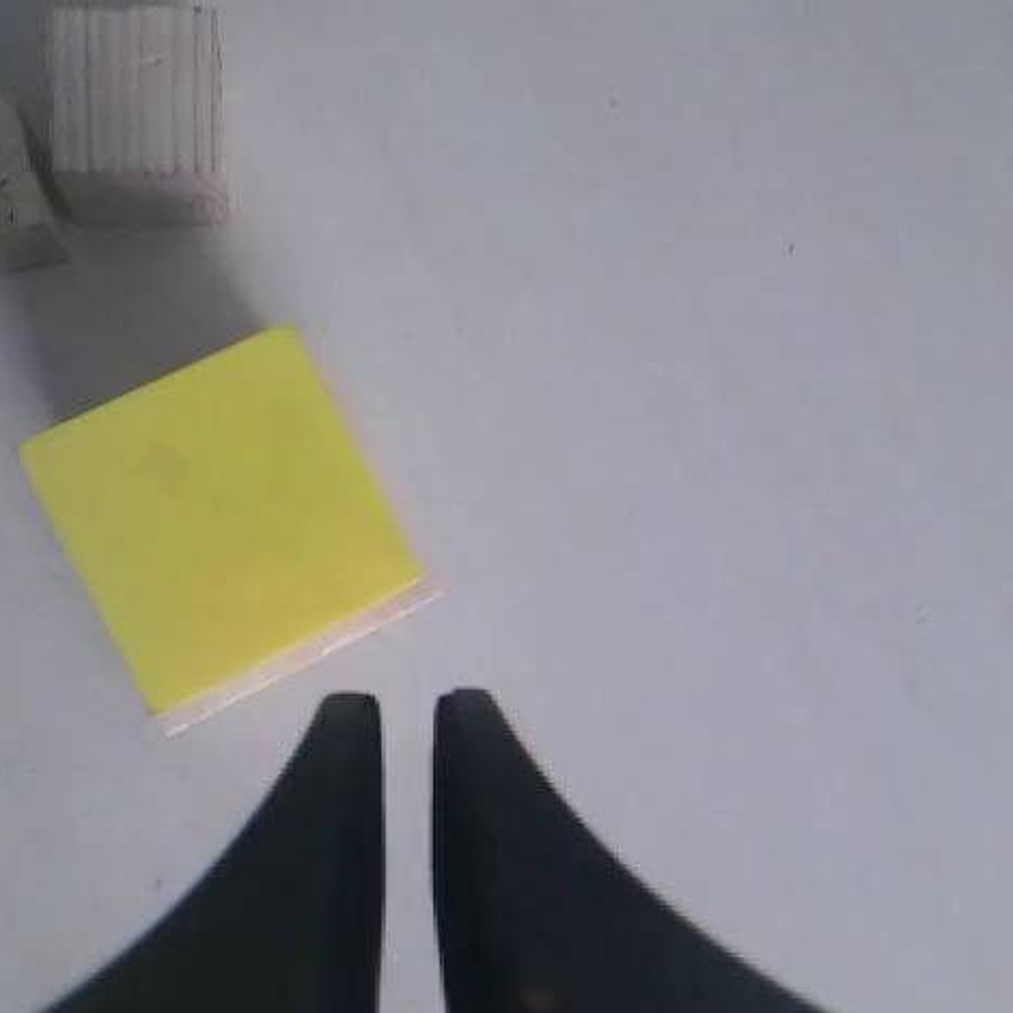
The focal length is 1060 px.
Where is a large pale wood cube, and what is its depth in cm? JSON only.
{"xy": [132, 70], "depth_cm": 31.0}
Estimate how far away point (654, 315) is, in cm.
37.5
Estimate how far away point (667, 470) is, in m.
0.369
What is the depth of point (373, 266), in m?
0.364
